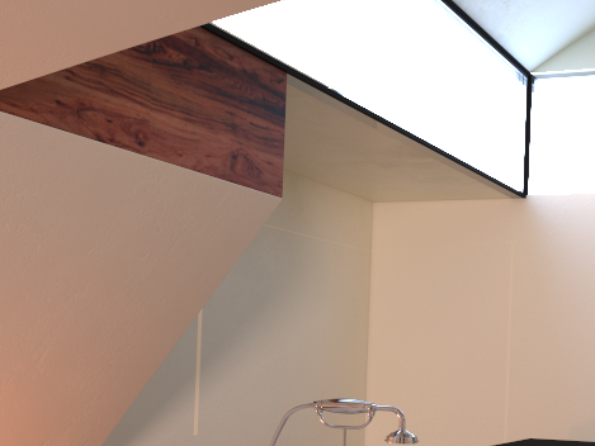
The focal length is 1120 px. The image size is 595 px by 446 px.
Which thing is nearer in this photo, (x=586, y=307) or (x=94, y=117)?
(x=94, y=117)

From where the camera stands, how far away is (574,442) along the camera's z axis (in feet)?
15.4

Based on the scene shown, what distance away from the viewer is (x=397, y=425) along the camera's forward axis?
5.55m

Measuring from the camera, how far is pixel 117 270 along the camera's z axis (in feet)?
9.40

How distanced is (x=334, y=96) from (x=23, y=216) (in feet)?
4.36

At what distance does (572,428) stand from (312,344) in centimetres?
129

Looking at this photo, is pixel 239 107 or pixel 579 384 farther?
pixel 579 384

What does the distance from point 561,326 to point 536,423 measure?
483 millimetres

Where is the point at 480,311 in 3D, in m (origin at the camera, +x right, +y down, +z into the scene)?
(0.89, 0.43, 5.43)

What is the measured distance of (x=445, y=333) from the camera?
18.0 feet

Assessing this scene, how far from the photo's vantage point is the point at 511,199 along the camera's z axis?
5439 mm

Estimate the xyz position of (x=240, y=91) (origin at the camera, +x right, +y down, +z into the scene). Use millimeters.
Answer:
(-146, -342, 3057)

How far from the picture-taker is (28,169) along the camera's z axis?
2.40 metres

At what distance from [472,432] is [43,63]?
3694mm

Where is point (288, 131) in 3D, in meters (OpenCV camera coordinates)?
(-0.03, -0.32, 4.11)

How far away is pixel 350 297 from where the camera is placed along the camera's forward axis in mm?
5509

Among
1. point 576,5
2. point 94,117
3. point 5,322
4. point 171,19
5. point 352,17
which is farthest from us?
point 576,5

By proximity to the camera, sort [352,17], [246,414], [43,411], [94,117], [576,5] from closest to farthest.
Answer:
[94,117] → [43,411] → [352,17] → [246,414] → [576,5]

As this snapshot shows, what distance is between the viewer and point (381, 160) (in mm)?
4590

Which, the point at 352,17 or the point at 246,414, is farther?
the point at 246,414

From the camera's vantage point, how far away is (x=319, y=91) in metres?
3.50

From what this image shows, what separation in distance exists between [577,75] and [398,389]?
5.79 ft

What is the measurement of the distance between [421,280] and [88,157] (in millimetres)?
3288
